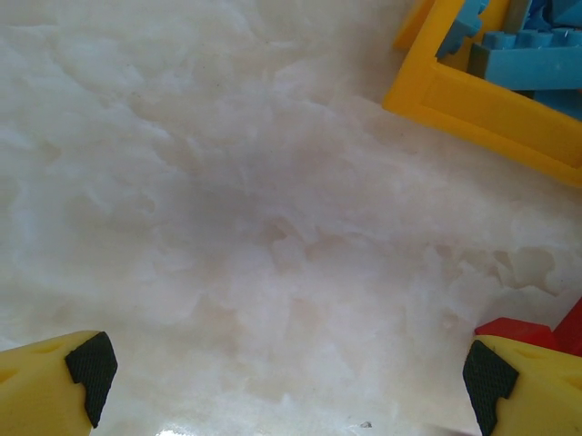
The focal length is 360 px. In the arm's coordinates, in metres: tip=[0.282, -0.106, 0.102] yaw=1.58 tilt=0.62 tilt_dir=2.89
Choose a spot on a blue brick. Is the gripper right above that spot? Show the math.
Blue brick: at (530, 59)
Going straight down, the gripper lands at: (255, 313)
Offset right in the image ≈ 0.125 m
Offset up in the image ≈ 0.123 m
Image right, in the arm's axes = (cos(yaw), sin(yaw)) = (cos(1.58), sin(1.58)) = (-0.009, 1.000)
Image up, in the arm's axes = (-sin(yaw), cos(yaw)) = (-1.000, -0.009)
Move = offset right × image right + offset up × image up = 0.125 × (-0.009, 1.000) + 0.123 × (-1.000, -0.009) = (-0.124, 0.124) m
Goal = tip + move = (0.282, -0.106) + (-0.124, 0.124) = (0.158, 0.018) m
Length of the move = √((-0.124)² + 0.124²) = 0.175 m
Lined up (within 0.02 m)? 0.175 ≥ 0.02, so no
